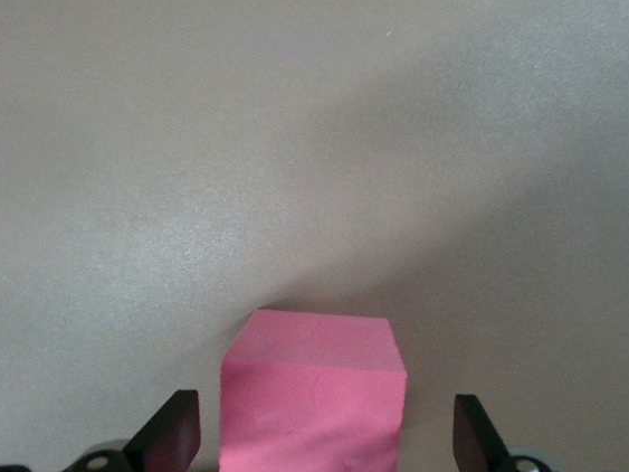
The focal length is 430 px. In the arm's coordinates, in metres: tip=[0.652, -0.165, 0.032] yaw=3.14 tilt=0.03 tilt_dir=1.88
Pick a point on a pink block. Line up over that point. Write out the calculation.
Pink block: pixel (314, 383)
Where the gripper would land: (327, 416)
Error right in the picture: about -0.002 m
Error up in the picture: about 0.023 m
Picture right, in the arm's axes = (cos(yaw), sin(yaw)) = (cos(3.14), sin(3.14)) = (-1.000, 0.002)
Picture up, in the arm's axes = (-sin(yaw), cos(yaw)) = (-0.002, -1.000)
Move = error right * picture right + error up * picture up = -0.002 * (-1.000, 0.002) + 0.023 * (-0.002, -1.000) = (0.002, -0.023) m
Goal = tip + move = (0.652, -0.165) + (0.002, -0.023) = (0.654, -0.188) m
Distance to move = sqrt(0.002^2 + (-0.023)^2) = 0.023 m
Already lined up (within 0.02 m)? 0.023 >= 0.02, so no
